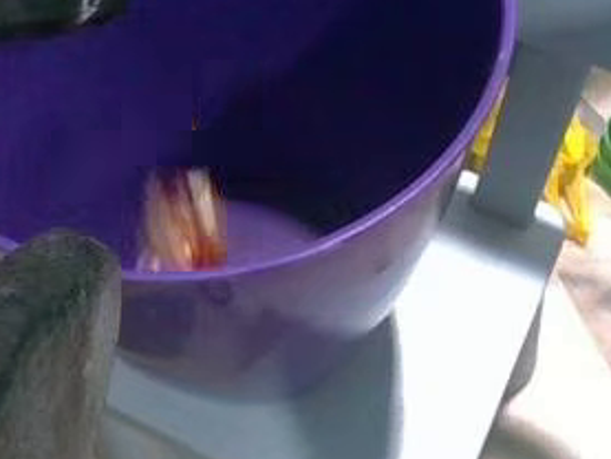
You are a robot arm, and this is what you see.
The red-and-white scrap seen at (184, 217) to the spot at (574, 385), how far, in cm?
~54.0 centimeters
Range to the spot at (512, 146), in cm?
~62.3 centimeters
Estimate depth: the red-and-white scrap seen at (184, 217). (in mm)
~548 millimeters
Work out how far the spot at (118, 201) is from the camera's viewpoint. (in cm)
~59.9 centimeters
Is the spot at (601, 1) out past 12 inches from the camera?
yes
